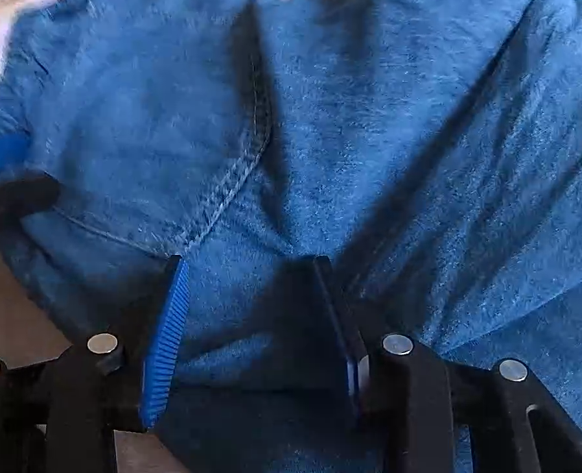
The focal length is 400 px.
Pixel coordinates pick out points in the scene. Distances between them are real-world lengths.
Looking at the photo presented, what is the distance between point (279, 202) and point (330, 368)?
0.168ft

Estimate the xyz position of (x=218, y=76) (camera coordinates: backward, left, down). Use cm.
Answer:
(-13.9, 2.7, -6.0)

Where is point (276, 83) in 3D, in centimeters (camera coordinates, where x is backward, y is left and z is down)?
(-11.9, 0.4, -4.8)

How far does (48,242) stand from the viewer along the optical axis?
14.0 cm

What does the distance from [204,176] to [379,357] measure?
85 millimetres

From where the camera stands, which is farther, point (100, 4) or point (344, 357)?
point (100, 4)

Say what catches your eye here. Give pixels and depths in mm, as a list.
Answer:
- pants (415, 145): 109 mm

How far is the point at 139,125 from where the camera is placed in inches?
5.63

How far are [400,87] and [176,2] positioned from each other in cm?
11.9

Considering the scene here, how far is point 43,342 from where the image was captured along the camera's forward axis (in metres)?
0.147

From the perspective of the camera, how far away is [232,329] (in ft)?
0.372

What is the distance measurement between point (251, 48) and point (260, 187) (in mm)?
57

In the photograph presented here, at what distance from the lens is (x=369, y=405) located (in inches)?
2.80

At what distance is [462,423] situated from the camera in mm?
73

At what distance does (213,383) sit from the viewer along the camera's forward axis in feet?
0.364

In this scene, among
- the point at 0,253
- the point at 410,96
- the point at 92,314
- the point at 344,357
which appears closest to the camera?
the point at 344,357

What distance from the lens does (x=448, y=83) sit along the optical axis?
0.103m

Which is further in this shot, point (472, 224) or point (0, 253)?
point (0, 253)
